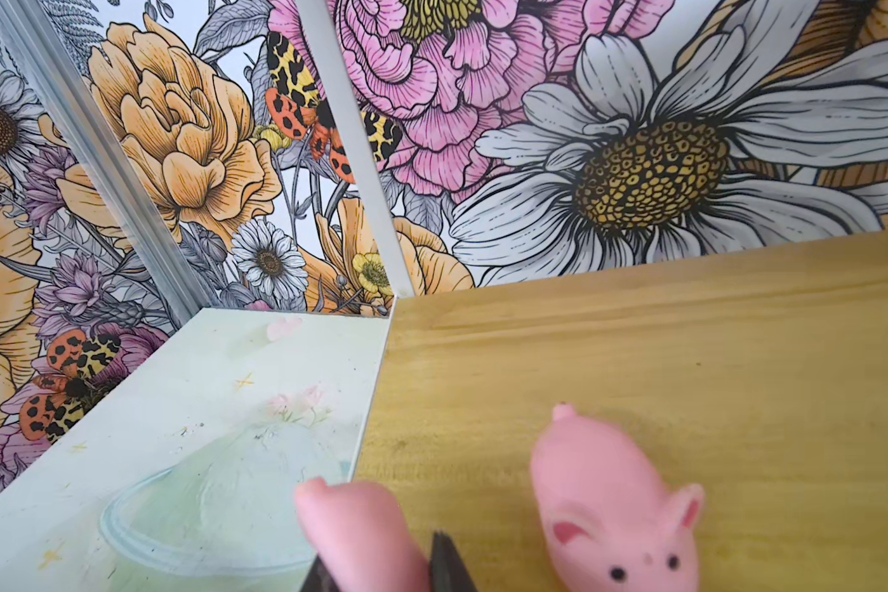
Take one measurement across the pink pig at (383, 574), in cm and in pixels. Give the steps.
Physical size ≈ 1.7 cm
Edges: (336, 585), (428, 565)
Size in pixels = √((428 - 336)² + (585 - 565)²) = 94 px
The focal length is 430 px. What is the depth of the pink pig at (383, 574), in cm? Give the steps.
Depth = focal length × physical size / size in pixels = 430 × 1.7 / 94 = 7.8 cm
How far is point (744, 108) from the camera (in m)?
0.287
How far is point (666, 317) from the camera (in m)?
0.168
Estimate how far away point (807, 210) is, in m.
0.304
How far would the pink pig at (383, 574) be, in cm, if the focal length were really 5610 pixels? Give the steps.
Depth = focal length × physical size / size in pixels = 5610 × 1.7 / 94 = 101.5 cm
